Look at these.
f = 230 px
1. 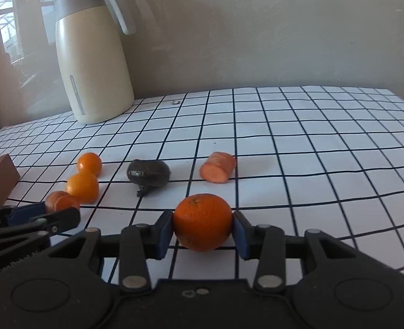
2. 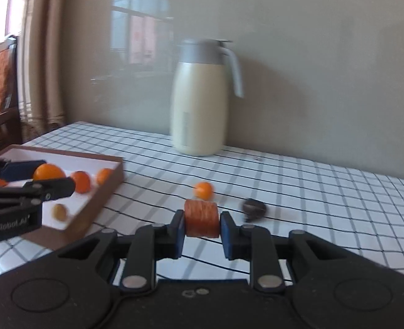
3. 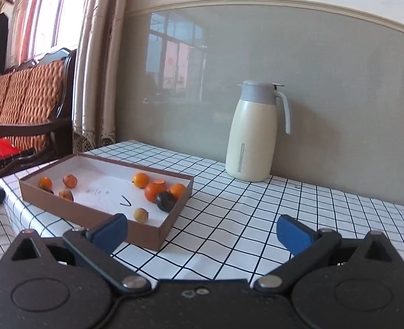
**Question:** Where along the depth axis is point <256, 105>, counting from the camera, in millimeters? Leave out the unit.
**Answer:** 573

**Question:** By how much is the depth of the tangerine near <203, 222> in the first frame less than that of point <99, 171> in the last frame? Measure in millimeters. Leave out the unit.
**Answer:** 431

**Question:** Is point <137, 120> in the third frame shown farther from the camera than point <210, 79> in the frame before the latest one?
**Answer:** yes

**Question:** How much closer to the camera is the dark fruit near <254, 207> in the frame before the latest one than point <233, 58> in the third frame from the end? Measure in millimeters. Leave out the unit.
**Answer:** 96

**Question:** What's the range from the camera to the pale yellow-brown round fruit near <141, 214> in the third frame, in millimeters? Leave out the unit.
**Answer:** 384

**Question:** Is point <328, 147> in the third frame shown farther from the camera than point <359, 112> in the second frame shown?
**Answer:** yes

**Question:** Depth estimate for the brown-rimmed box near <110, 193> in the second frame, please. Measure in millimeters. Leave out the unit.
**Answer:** 366

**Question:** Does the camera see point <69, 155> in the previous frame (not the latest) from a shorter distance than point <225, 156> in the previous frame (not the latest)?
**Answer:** yes

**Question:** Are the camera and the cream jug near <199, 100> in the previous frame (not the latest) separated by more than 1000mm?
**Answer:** no

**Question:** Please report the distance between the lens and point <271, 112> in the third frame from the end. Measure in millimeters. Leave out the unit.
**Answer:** 340

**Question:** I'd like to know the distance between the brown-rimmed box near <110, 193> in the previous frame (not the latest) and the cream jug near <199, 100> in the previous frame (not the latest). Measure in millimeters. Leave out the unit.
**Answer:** 271

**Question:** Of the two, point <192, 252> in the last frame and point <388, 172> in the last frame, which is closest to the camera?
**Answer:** point <192, 252> in the last frame

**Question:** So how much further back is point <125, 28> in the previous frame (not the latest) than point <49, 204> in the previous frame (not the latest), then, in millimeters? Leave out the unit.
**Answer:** 277

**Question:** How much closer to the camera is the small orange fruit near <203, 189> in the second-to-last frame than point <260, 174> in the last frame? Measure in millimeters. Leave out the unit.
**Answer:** 245

